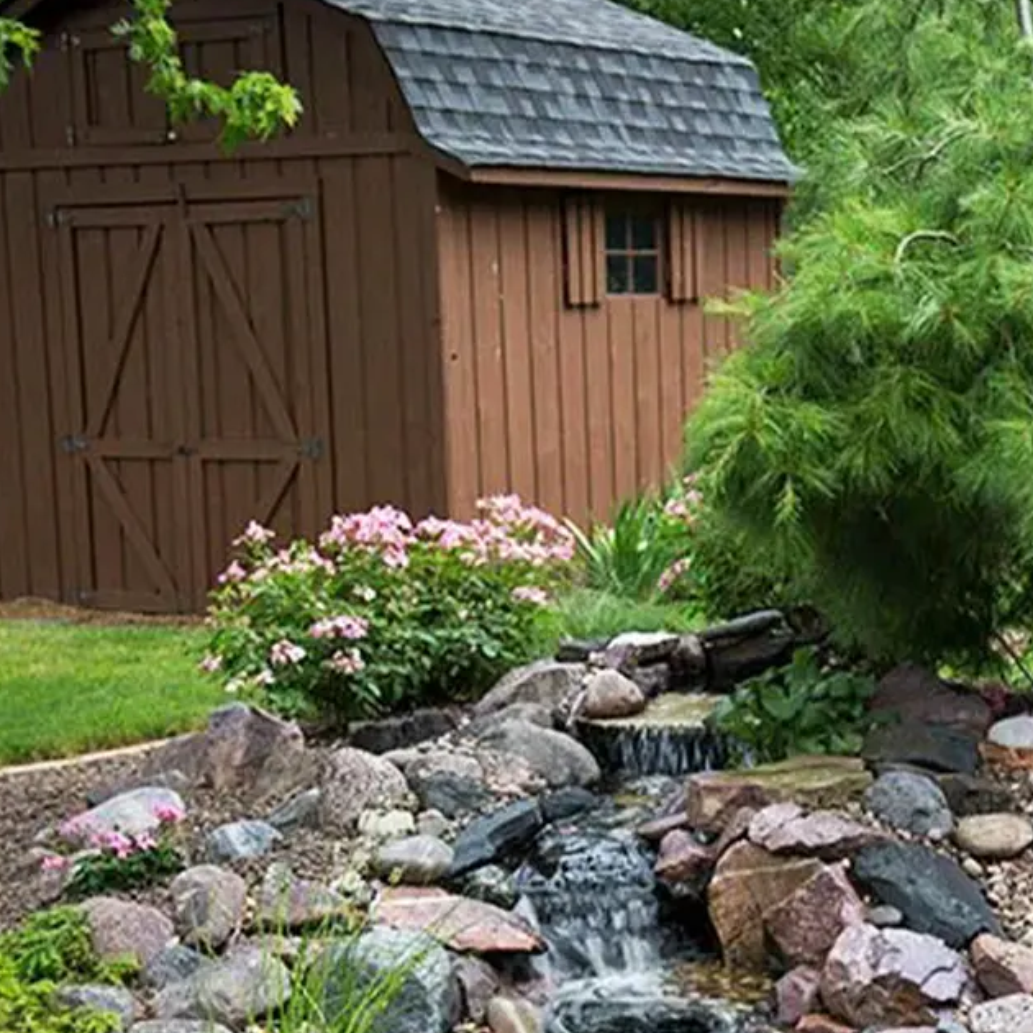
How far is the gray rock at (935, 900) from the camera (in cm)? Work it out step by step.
Edge pixels: (867, 843), (996, 934)
True size ~ 42.3 cm
Size in the image = sqrt((996 - 867)**2 + (934 - 843)**2) = 158 px
Focal length ~ 2270 px
Distance = focal length * true size / size in the image = 2270 * 42.3 / 158 = 607.7 cm
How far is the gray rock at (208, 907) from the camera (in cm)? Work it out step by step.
Edge pixels: (208, 863), (208, 951)
True size ~ 23.4 cm
Size in the image = 951 - 863 = 88 px
Distance = focal length * true size / size in the image = 2270 * 23.4 / 88 = 603.6 cm
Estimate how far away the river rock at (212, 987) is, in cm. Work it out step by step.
Edge pixels: (156, 1018), (278, 957)
True size ~ 33.1 cm
Size in the image = sqrt((278 - 156)**2 + (1018 - 957)**2) = 136 px
Distance = focal length * true size / size in the image = 2270 * 33.1 / 136 = 552.5 cm
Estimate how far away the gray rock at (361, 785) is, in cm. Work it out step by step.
Edge pixels: (319, 799), (414, 799)
True size ~ 29.8 cm
Size in the image = 414 - 319 = 95 px
Distance = focal length * true size / size in the image = 2270 * 29.8 / 95 = 712.1 cm
